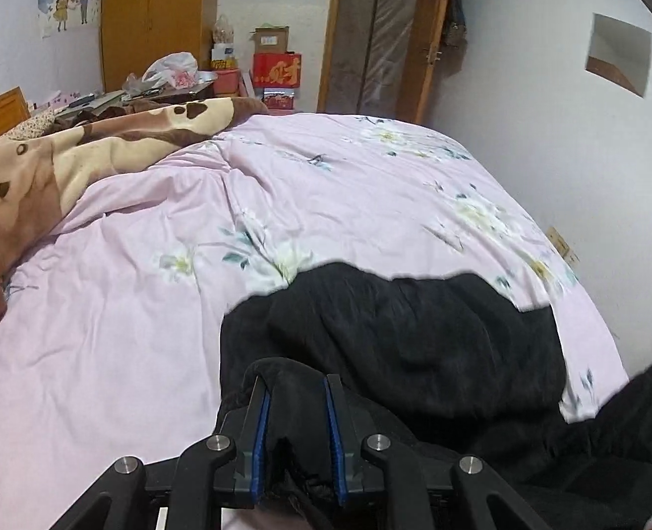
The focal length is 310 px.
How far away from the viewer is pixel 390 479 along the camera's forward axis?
0.188 ft

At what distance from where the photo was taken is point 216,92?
2.033 m

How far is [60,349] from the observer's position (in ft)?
1.060

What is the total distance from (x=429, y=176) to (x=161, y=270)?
725mm

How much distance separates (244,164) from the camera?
0.713 metres

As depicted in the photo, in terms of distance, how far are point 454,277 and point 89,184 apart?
30.23 inches

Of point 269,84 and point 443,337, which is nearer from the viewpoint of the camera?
point 443,337

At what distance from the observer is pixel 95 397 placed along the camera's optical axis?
0.936 ft

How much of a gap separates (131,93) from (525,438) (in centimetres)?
226.3

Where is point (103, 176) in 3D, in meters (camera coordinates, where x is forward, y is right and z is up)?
(0.574, -0.524, 0.234)

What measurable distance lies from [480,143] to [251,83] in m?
1.817

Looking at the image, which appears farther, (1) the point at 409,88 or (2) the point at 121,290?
(1) the point at 409,88

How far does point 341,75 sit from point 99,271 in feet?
9.453

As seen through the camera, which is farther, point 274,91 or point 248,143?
point 274,91

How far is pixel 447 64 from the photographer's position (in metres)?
2.056

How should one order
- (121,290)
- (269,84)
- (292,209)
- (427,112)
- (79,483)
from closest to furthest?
(79,483) < (121,290) < (292,209) < (269,84) < (427,112)

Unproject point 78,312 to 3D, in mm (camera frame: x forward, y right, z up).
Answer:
(374, -401, -65)

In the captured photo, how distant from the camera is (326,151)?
2.793 feet

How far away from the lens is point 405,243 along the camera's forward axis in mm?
581

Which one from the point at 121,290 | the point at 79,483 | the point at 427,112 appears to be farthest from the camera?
the point at 427,112

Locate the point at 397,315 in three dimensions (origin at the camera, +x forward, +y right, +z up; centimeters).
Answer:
(33.4, 8.0, -5.5)

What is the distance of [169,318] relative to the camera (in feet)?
1.292

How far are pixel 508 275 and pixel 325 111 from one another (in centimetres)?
264.1
